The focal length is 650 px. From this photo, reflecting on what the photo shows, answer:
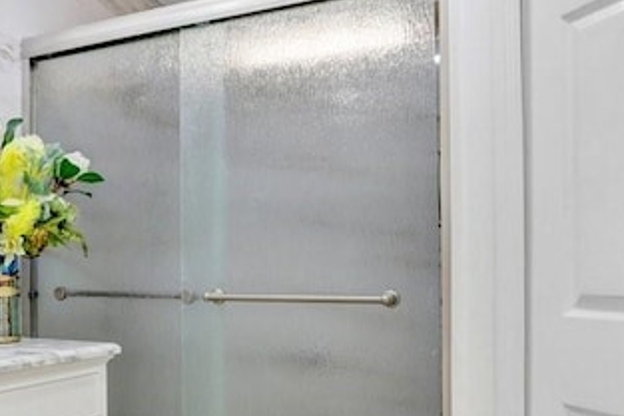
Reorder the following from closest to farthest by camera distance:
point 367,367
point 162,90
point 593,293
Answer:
1. point 593,293
2. point 367,367
3. point 162,90

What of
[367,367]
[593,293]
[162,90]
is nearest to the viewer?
[593,293]

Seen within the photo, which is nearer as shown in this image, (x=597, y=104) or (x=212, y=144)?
(x=597, y=104)

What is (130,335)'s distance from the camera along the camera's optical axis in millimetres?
1975

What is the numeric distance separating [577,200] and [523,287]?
0.67 ft

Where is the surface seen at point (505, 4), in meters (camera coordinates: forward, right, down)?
(1.44, 0.39, -0.41)

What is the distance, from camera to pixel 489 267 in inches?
56.6

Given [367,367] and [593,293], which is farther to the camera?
[367,367]

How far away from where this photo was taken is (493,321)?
142 cm

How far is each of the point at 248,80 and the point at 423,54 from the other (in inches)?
19.6

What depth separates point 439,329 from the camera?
5.40 ft

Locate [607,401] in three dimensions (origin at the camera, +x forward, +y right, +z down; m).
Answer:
(1.21, 0.53, 0.35)

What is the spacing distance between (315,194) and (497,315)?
61cm

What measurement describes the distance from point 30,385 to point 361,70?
1.15 m

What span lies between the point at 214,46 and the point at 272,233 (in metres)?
0.59

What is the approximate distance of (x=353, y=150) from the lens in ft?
5.82

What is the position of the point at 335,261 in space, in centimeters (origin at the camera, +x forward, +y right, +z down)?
(176, 6, 15)

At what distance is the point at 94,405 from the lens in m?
1.59

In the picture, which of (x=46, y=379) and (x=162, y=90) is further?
(x=162, y=90)

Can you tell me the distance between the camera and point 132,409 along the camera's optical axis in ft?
6.38

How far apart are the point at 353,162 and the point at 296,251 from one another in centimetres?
29

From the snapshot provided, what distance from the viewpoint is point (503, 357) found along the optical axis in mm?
1382

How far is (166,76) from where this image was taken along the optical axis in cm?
201
